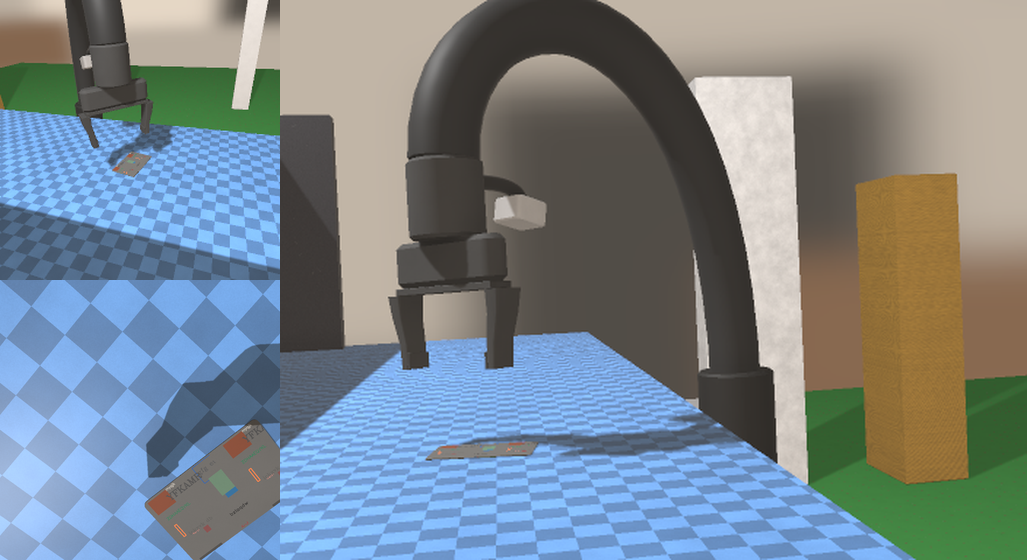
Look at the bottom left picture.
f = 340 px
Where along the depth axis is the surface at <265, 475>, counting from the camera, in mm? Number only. 198
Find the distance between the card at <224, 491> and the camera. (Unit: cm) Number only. 20.1
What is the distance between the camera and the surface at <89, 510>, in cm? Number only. 20.9
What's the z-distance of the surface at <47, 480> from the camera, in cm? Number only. 20.5
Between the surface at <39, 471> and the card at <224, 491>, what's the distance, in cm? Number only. 11.1
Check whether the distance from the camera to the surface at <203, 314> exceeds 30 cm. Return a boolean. False
